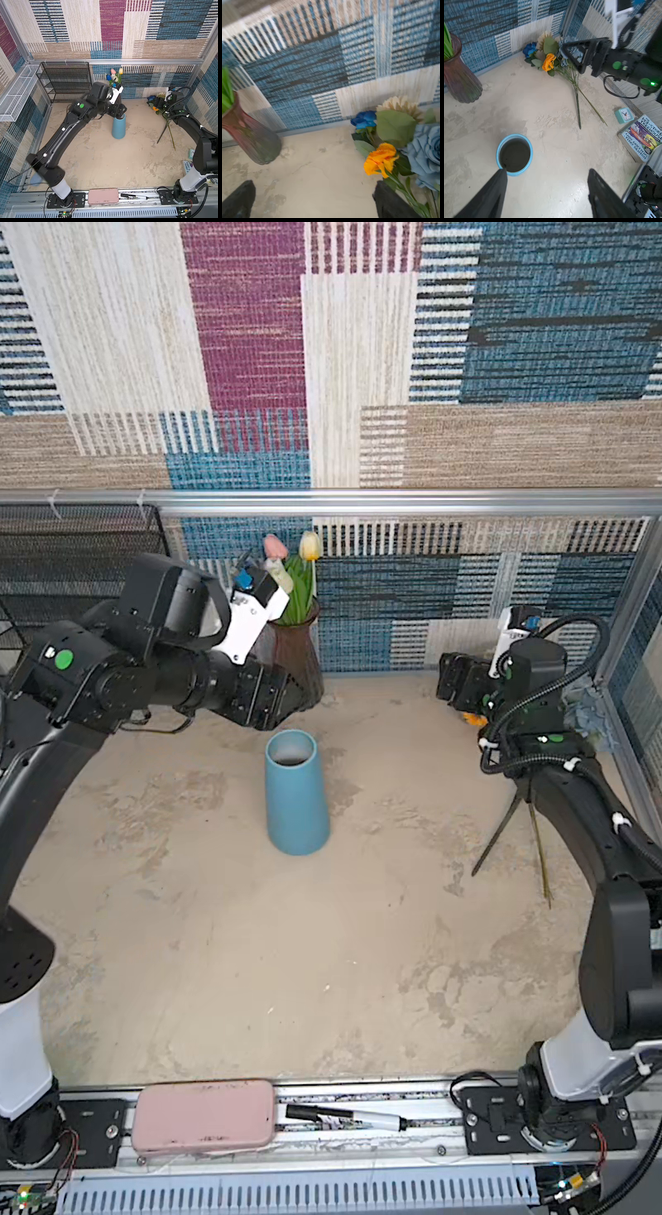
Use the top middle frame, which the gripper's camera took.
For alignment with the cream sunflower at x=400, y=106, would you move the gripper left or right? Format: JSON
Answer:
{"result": "right"}
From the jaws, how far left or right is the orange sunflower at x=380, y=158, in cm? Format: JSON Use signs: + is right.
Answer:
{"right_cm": 13}
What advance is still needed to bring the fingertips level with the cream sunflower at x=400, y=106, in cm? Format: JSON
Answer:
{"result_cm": 19}
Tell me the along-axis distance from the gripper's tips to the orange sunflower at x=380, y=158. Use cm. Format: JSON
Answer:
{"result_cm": 13}
